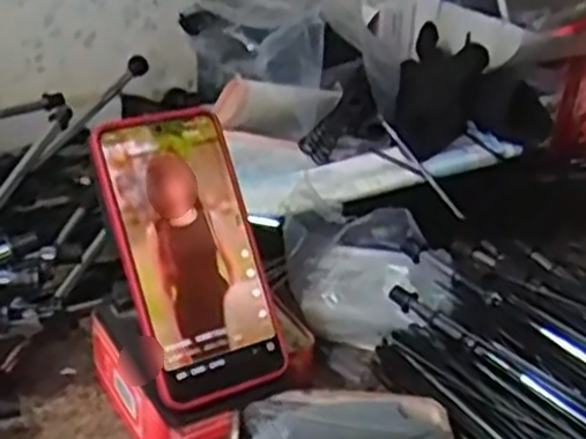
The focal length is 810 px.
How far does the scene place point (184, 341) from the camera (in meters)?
0.449

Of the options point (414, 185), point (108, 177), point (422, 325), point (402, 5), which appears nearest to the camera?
point (108, 177)

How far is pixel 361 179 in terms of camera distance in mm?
704

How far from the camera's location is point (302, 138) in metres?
0.763

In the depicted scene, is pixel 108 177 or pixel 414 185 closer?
pixel 108 177

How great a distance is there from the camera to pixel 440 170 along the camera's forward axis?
0.735 meters

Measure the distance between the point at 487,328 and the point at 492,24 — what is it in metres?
0.363

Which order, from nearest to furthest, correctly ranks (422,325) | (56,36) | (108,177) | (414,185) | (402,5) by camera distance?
(108,177), (422,325), (414,185), (56,36), (402,5)

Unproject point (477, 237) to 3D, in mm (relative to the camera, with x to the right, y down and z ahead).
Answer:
(155, 15, 680)

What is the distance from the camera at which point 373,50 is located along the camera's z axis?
0.753 meters

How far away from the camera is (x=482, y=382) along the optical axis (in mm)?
521

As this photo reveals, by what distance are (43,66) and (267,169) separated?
24.4 cm

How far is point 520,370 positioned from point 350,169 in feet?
0.869

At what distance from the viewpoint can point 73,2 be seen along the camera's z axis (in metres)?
0.777

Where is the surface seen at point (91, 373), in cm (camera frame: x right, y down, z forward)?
(-13.6, 10.4, 55.2)

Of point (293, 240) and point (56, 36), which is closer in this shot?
point (293, 240)

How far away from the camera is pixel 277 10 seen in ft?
2.538

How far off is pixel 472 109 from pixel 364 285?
26.5 cm

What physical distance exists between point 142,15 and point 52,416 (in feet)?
1.473

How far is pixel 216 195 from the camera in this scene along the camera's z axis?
0.477 m

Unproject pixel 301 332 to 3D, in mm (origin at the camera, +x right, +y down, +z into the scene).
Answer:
(5, 73, 528)

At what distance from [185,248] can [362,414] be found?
147 millimetres

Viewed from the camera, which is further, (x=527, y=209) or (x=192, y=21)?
(x=192, y=21)
